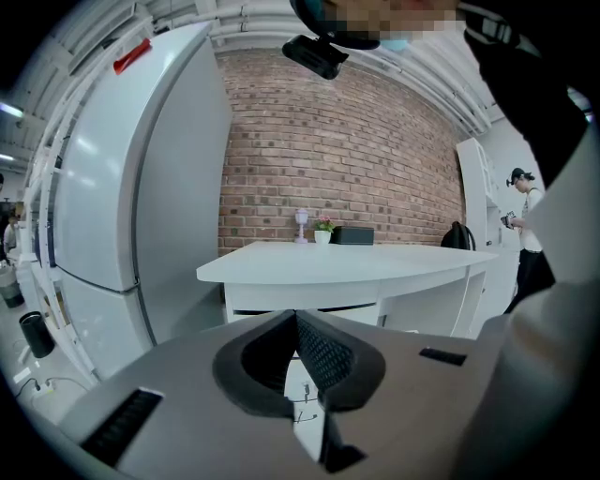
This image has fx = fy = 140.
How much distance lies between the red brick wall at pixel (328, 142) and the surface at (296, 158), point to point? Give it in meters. around 0.266 m
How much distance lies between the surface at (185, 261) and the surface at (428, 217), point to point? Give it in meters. around 1.812 m
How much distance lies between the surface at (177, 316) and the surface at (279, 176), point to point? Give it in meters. around 0.799 m
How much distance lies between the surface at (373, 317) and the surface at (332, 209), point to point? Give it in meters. around 0.674 m
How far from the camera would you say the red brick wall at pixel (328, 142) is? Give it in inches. around 32.3 in
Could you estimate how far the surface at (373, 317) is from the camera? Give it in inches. around 11.2 in
